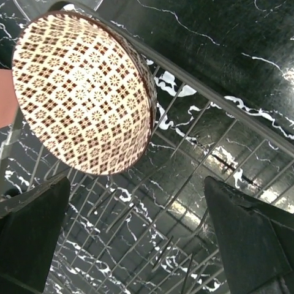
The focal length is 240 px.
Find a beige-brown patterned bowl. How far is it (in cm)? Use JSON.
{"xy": [84, 92], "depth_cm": 21.3}
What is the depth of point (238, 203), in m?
0.100
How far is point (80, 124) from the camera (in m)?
0.215
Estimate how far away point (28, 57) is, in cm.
17.3
